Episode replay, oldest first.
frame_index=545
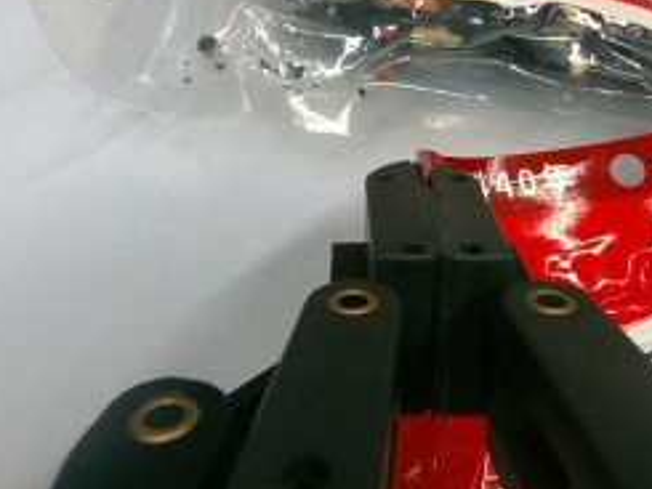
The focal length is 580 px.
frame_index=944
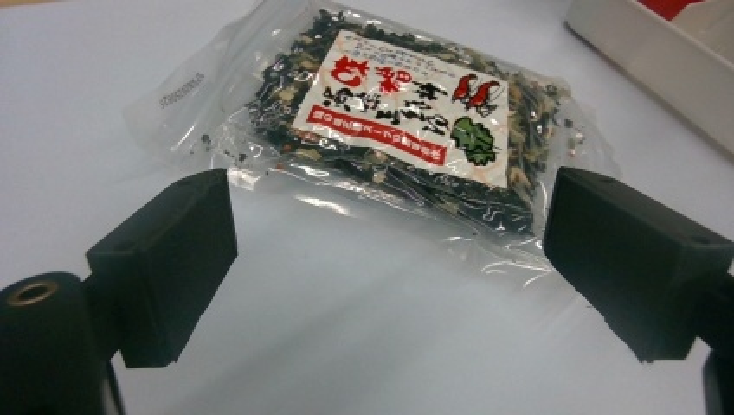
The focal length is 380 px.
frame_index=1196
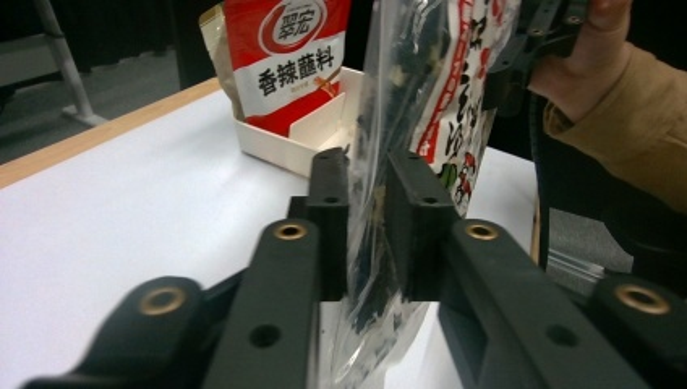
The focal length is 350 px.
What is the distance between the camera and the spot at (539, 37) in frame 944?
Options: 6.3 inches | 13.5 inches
13.5 inches

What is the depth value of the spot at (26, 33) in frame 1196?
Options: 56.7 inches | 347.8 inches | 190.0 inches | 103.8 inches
56.7 inches

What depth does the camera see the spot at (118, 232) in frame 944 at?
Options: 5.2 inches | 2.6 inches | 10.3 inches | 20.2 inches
2.6 inches

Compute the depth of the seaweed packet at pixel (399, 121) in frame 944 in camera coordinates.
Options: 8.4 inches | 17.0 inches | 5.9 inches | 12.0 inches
8.4 inches

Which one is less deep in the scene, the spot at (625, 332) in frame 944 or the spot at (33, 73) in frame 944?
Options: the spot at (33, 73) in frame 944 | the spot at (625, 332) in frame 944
the spot at (625, 332) in frame 944

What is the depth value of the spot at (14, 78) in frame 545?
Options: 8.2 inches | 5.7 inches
5.7 inches

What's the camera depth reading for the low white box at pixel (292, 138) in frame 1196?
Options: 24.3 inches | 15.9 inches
15.9 inches

